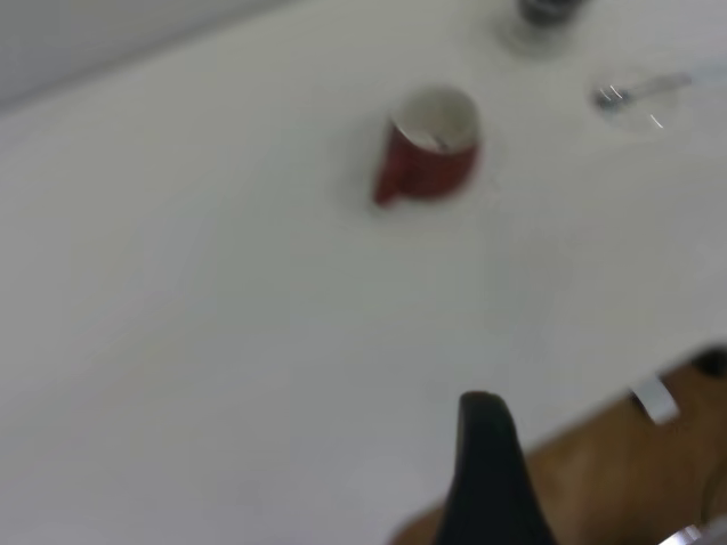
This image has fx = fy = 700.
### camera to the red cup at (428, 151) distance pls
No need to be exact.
60 centimetres

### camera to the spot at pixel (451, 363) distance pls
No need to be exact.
59 centimetres

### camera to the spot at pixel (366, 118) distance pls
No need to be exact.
71 centimetres

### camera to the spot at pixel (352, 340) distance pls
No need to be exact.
60 centimetres

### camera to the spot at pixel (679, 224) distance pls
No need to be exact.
65 centimetres

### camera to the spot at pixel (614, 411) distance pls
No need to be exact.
58 centimetres

